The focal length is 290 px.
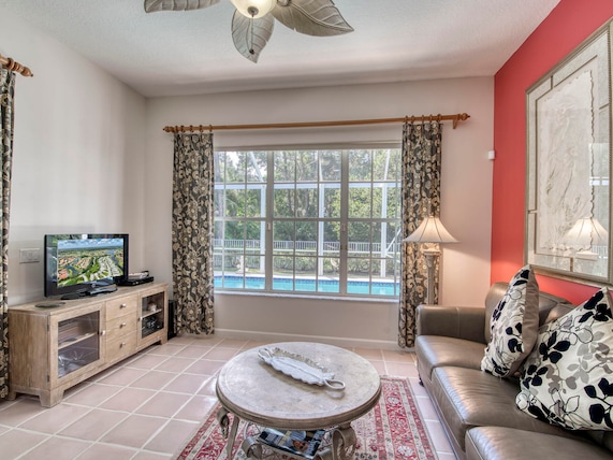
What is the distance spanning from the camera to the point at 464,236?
9.88 feet

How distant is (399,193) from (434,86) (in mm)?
1139

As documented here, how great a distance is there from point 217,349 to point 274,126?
96.4 inches

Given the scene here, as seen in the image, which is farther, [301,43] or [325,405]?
[301,43]

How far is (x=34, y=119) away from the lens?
2.27m

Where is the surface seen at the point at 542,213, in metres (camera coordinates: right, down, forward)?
(1.74, -0.12, 2.20)

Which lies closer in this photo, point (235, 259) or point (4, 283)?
point (4, 283)

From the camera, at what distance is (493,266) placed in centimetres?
294

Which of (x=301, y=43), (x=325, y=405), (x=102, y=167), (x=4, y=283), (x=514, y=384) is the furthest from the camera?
(x=102, y=167)

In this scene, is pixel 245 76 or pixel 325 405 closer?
pixel 325 405

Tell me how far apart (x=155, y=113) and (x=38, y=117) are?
4.36 feet

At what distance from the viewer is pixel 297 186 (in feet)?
10.9

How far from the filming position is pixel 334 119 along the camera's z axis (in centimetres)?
316

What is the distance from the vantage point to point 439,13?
213cm

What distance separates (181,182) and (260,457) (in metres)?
2.77

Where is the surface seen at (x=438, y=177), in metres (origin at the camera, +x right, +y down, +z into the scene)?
(1.32, -0.52, 2.95)

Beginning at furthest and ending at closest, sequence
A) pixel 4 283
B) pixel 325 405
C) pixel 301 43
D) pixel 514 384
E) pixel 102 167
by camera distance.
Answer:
pixel 102 167 → pixel 301 43 → pixel 4 283 → pixel 514 384 → pixel 325 405

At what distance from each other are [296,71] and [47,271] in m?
2.76

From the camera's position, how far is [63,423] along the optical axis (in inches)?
70.5

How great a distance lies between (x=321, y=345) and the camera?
2.00 m

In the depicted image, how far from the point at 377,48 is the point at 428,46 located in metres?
0.43

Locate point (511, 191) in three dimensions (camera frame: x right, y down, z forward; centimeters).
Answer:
(182, -34, 264)

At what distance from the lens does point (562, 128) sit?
2.01 metres
